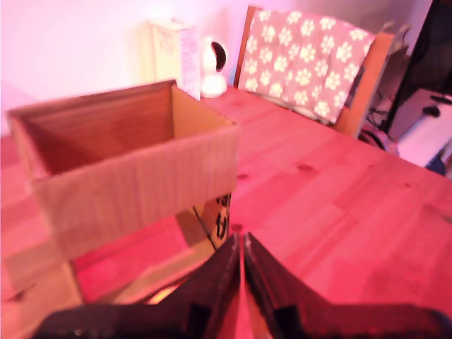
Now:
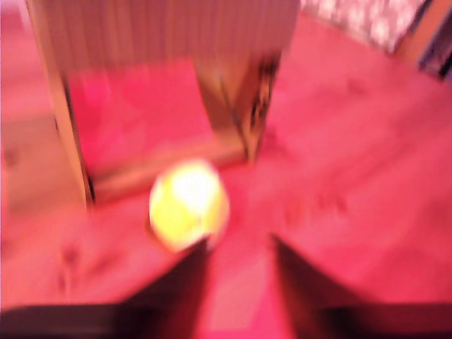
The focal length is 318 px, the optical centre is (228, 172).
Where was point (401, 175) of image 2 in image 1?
[349, 252]
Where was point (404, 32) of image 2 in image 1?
[342, 108]
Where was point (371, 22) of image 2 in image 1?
[313, 102]
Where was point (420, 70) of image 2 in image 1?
[362, 139]
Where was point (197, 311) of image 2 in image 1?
on the gripper
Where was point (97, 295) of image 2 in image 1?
out of view
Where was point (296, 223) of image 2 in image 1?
hidden
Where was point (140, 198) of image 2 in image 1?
hidden
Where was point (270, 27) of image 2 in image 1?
[218, 180]
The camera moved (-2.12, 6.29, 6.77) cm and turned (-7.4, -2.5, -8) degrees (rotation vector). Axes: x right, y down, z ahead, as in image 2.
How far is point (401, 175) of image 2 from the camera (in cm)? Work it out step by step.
In image 1: (349, 252)
Lens distortion: small
Without the rotation = (349, 252) rotated by (7.4, 2.5, 8) degrees = (352, 227)
Parallax in y = 227 − 175 = 52 px
Pixels from centre = 227 − 172 = 55 px
Depth = (focal length × move down − pixels from centre × move ahead) ÷ parallax = (318 × 6.29 − 55 × 6.77) ÷ 52 = (2000.22 − 372.35) ÷ 52 = 1627.87 ÷ 52 = 31.3 cm
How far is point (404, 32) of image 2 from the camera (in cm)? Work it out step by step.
In image 1: (342, 108)
Lens distortion: small
Without the rotation = (342, 108) rotated by (7.4, 2.5, 8) degrees = (373, 81)
Parallax in y = 81 − 32 = 49 px
Pixels from centre = 81 − 172 = -91 px
Depth = (focal length × move down − pixels from centre × move ahead) ÷ parallax = (318 × 6.29 − (-91) × 6.77) ÷ 49 = (2000.22 − (-616.07)) ÷ 49 = 2616.29 ÷ 49 = 53.4 cm
